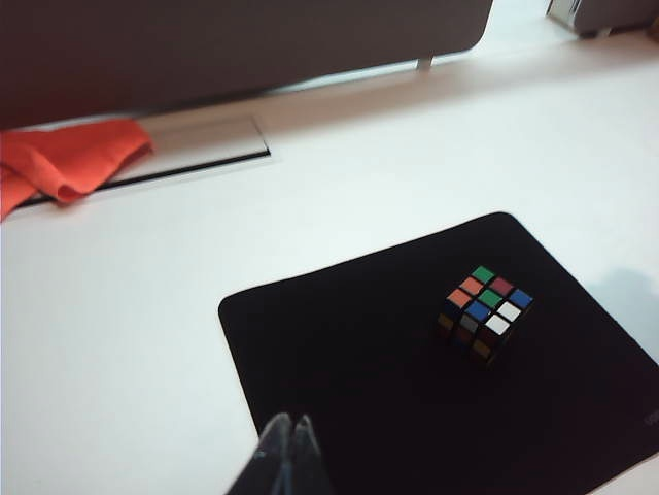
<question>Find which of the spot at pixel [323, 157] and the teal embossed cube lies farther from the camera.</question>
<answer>I'd need a view that shows the teal embossed cube, and this one doesn't.</answer>
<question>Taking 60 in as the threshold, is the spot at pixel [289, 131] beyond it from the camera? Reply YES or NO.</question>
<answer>NO</answer>
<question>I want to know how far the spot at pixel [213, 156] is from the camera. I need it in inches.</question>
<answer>24.3 in</answer>
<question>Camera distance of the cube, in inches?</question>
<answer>15.7 in</answer>
